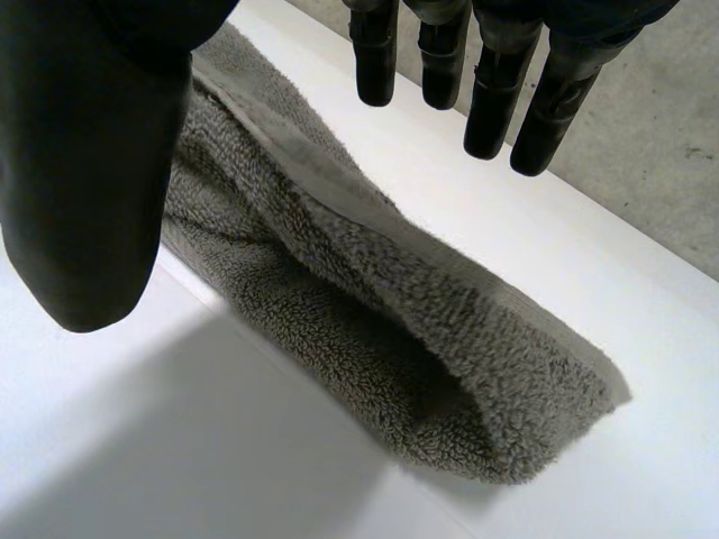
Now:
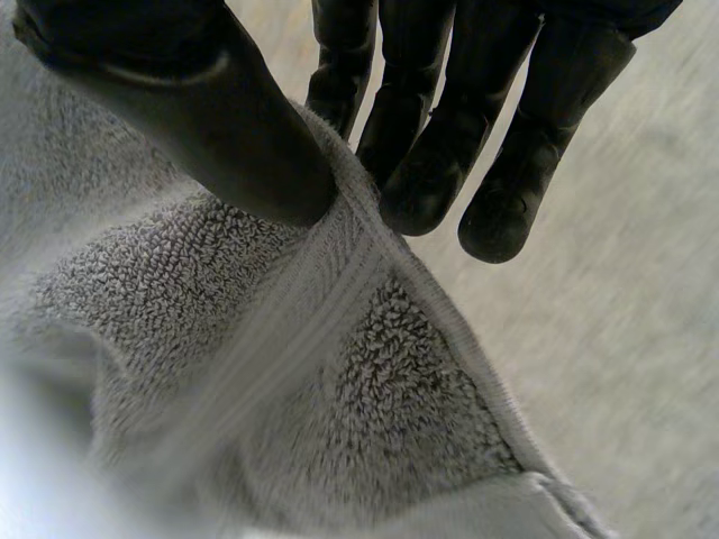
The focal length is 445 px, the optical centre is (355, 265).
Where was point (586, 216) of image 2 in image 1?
out of view
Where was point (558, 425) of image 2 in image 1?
out of view
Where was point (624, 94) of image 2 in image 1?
out of view
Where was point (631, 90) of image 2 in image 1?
out of view
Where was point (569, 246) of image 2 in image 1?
out of view
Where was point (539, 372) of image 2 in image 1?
out of view
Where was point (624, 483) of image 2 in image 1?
out of view
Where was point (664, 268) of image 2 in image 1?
out of view
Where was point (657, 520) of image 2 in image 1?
out of view
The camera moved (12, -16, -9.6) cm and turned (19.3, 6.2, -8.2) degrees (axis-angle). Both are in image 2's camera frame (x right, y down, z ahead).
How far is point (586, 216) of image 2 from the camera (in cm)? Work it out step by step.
Match in image 1: out of view, so can't triangulate
Estimated depth ≈ 60.9 cm
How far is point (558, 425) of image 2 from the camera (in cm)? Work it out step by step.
Match in image 1: out of view, so can't triangulate
Estimated depth ≈ 62.5 cm
